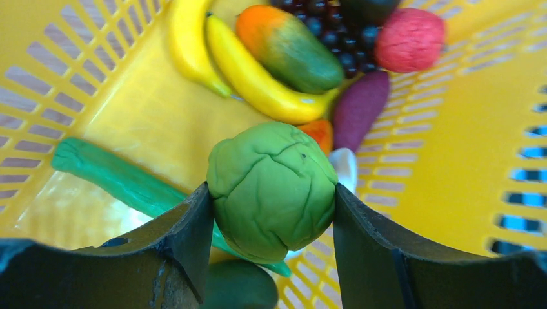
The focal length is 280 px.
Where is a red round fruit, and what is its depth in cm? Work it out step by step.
Position in the image: (410, 38)
Edge pixels: (380, 31), (440, 51)
Size in pixels = sqrt((440 - 380)**2 + (51 - 31)**2) = 63 px
Physical size ~ 6.1 cm
Depth = focal length * physical size / size in pixels = 280 * 6.1 / 63 = 27.1 cm
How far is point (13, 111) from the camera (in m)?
0.18
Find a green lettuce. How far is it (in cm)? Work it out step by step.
Position in the image: (271, 187)
Edge pixels: (243, 132), (301, 248)
Size in pixels = sqrt((301 - 243)**2 + (248 - 132)**2) = 130 px
Physical size ~ 6.0 cm
Depth = focal length * physical size / size in pixels = 280 * 6.0 / 130 = 12.9 cm
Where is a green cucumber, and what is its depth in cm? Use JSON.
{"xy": [122, 179], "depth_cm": 23.8}
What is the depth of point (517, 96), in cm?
19.4
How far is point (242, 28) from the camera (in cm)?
27.5
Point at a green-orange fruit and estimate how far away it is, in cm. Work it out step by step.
Position in the image: (290, 49)
Edge pixels: (268, 71), (309, 31)
Size in pixels = sqrt((309 - 268)**2 + (71 - 31)**2) = 57 px
Physical size ~ 5.5 cm
Depth = focal length * physical size / size in pixels = 280 * 5.5 / 57 = 27.0 cm
